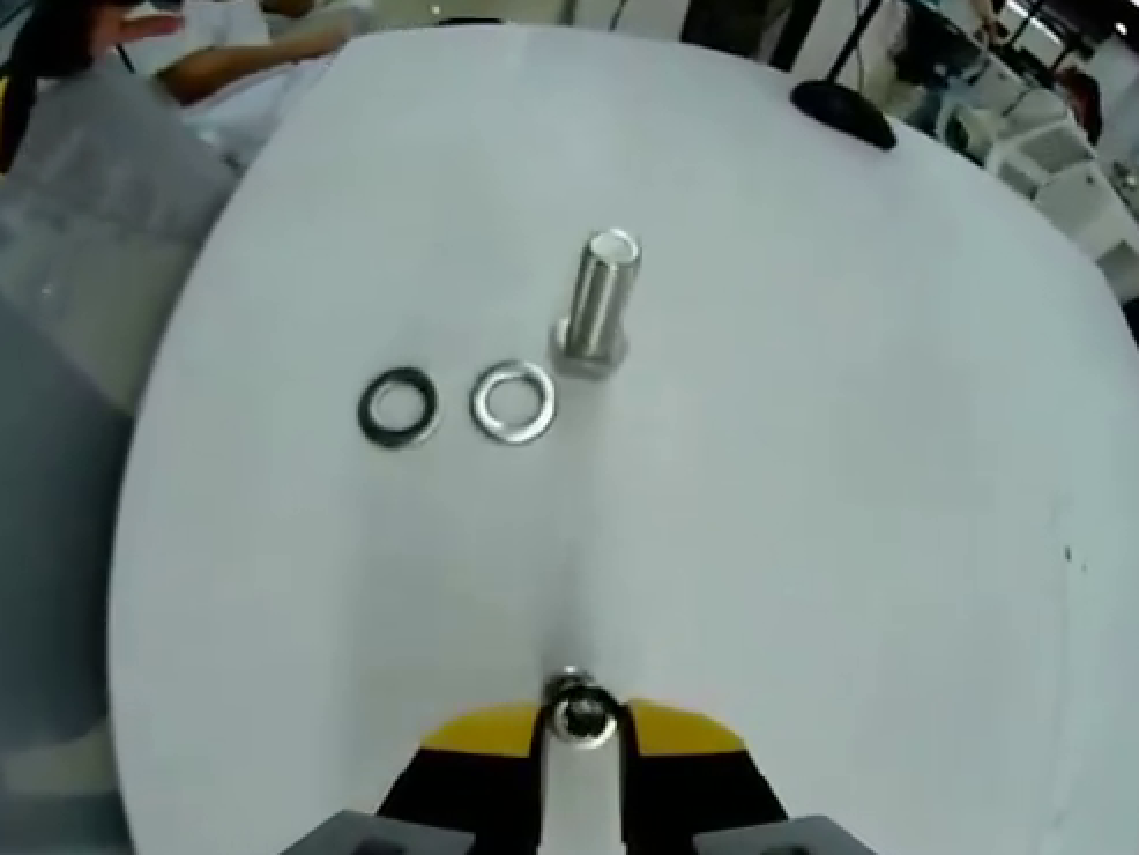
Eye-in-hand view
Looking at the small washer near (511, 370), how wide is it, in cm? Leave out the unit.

3.3

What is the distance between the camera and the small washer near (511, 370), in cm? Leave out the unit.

19.6

